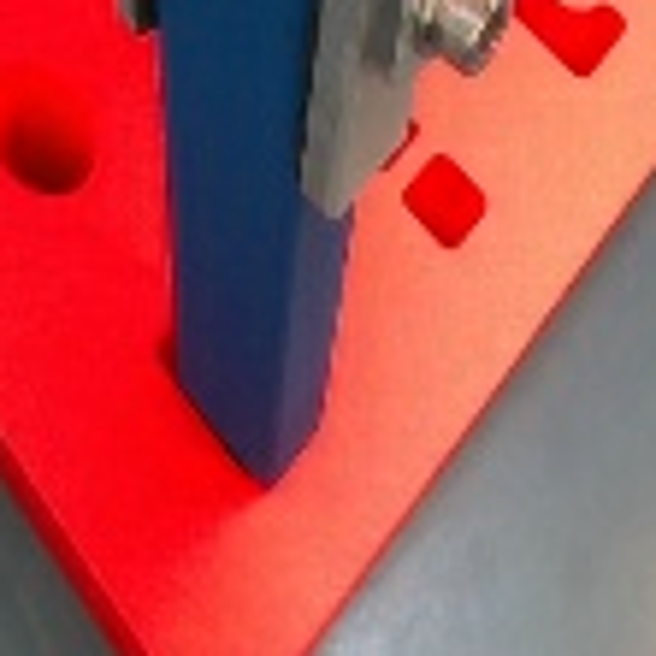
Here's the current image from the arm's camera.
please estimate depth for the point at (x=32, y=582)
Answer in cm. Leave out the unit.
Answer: 24.9
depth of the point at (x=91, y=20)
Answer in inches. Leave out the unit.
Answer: 10.0
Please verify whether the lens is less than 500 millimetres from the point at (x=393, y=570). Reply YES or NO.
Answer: YES.
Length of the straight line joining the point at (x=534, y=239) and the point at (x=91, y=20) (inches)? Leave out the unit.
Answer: 5.1
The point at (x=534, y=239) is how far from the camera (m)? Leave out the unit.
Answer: 0.256
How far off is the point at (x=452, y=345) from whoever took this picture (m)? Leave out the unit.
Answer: 0.241
